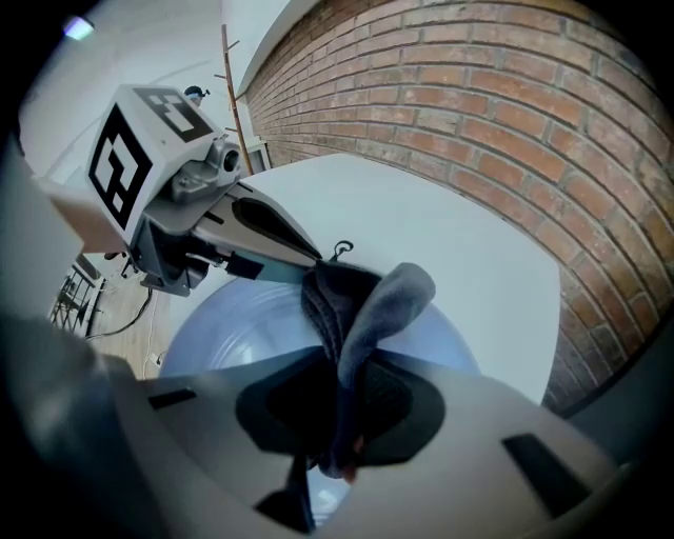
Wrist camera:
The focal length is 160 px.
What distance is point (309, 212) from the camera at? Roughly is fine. The camera is 11 inches from point (309, 212).
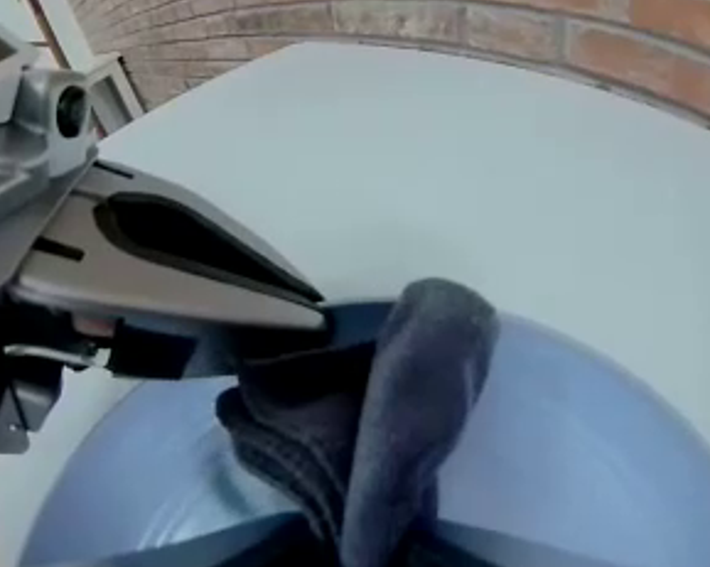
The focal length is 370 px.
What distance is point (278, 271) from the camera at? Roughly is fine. The camera is 6 inches from point (278, 271).
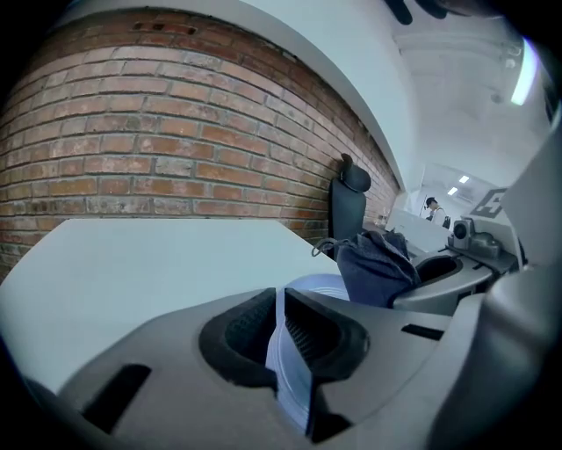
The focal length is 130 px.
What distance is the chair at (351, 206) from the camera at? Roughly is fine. The camera is 27 inches from the chair at (351, 206).
